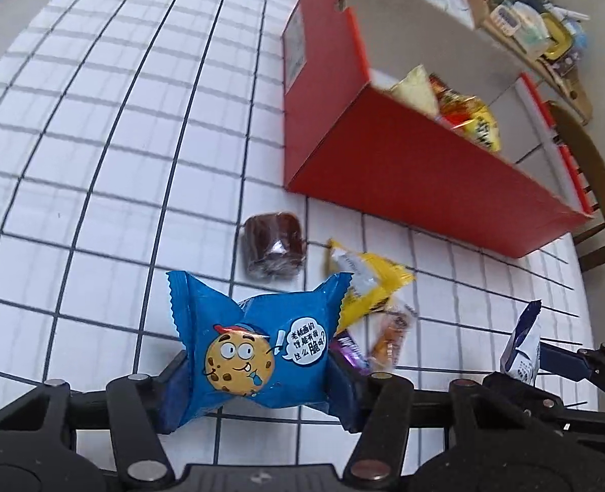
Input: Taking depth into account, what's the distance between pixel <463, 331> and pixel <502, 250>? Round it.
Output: approximately 12cm
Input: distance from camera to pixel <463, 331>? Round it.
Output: approximately 29cm
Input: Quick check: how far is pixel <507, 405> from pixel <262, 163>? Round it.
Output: approximately 22cm
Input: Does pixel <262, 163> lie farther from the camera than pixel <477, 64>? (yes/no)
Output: no
